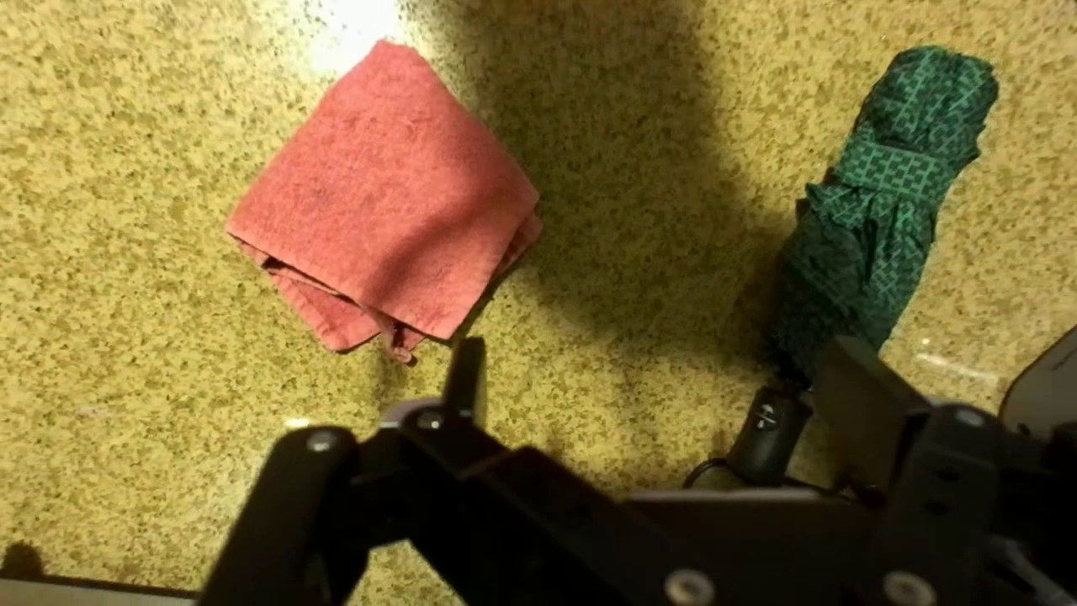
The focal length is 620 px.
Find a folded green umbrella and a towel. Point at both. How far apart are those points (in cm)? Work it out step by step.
Folded green umbrella: at (891, 194), depth ≈ 35.1 cm
Towel: at (387, 197), depth ≈ 34.5 cm
Difference in the image plane ≈ 28.5 cm
Depth difference = 35.1 − 34.5 = 0.6 cm
Straight-line distance = √(difference in the image plane² + depth difference²) = √(28.5² + 0.6²) = 28.5 cm
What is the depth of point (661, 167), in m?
0.39
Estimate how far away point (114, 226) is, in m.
0.36
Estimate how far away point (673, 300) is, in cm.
40.3
